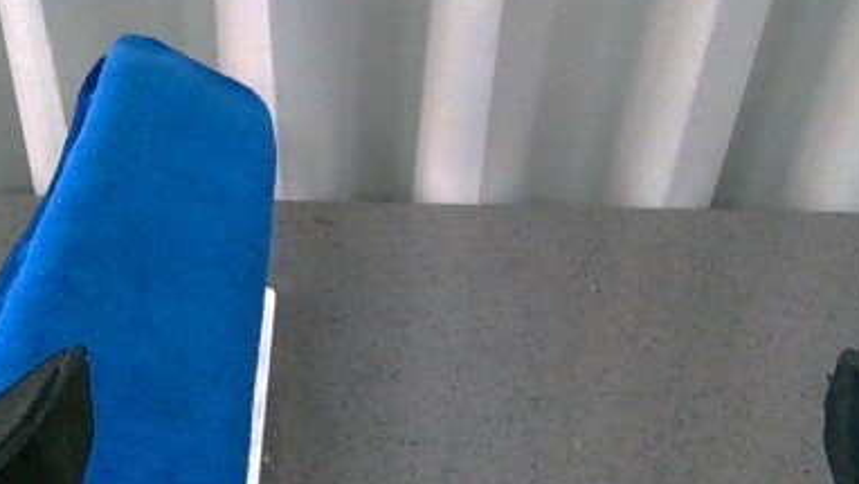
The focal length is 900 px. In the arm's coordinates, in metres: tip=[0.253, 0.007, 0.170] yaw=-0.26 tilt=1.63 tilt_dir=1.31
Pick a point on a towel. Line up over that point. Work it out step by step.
Towel: pixel (133, 320)
Going straight down, the gripper lands: below the image
Gap right in the image ≈ -0.086 m
Gap up in the image ≈ 0.177 m
Image right, in the arm's axes = (cos(yaw), sin(yaw)) = (cos(-0.26), sin(-0.26)) = (0.966, -0.257)
Image up, in the arm's axes = (-sin(yaw), cos(yaw)) = (0.257, 0.966)
Move = gap right × image right + gap up × image up = -0.086 × (0.966, -0.257) + 0.177 × (0.257, 0.966) = (-0.038, 0.193) m
Target = tip + move = (0.253, 0.007) + (-0.038, 0.193) = (0.215, 0.200) m
Length of the move = √((-0.038)² + 0.193²) = 0.197 m
Lined up already (within 0.02 m)? 0.197 ≥ 0.02, so no
